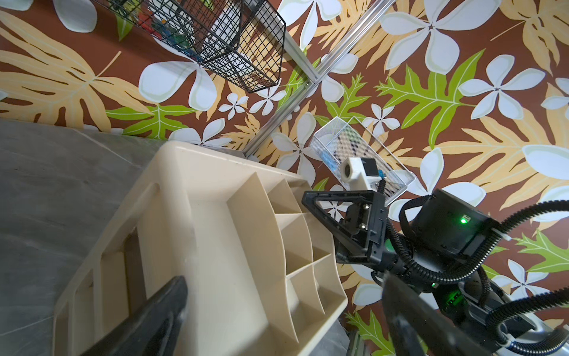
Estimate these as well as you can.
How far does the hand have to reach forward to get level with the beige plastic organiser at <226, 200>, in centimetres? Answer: 14.2
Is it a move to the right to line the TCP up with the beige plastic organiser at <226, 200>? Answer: No.
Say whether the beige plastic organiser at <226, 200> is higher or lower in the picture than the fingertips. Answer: Higher.
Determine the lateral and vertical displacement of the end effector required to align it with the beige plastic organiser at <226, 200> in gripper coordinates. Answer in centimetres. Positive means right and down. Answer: (-6.9, 4.7)
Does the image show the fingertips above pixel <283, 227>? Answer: No.
